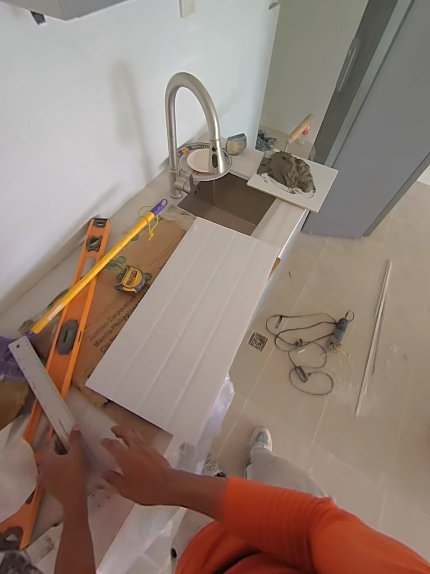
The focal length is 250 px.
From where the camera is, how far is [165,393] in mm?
612

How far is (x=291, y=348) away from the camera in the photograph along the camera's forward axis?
1.715 m

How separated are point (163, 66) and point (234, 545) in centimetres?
124.9

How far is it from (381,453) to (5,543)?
72.45 inches

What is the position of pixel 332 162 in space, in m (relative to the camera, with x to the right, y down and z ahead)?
(0.784, -0.832, 1.691)

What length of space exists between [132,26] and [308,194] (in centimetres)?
77.4

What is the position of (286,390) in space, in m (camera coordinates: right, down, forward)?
(0.453, 0.650, 1.598)

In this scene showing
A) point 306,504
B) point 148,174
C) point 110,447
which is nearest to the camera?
point 306,504

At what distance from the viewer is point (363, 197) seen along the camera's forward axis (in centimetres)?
196.0

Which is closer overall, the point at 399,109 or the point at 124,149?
the point at 124,149

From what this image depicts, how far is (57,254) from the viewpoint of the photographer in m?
0.800

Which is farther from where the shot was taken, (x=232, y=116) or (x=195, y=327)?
(x=232, y=116)

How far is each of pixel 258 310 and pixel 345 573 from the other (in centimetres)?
152.7

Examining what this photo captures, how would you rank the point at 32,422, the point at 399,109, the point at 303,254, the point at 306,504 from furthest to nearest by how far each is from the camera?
the point at 303,254 → the point at 399,109 → the point at 32,422 → the point at 306,504

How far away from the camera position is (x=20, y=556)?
0.481m

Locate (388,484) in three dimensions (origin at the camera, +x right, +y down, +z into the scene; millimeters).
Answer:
(1015, 1152, 1477)

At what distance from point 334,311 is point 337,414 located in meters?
0.698

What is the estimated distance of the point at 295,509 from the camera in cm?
36.4

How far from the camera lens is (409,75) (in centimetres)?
141.9

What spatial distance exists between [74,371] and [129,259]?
14.04 inches

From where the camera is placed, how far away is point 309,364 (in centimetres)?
166.9

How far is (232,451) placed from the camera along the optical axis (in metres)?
1.387

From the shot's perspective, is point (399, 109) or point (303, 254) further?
point (303, 254)
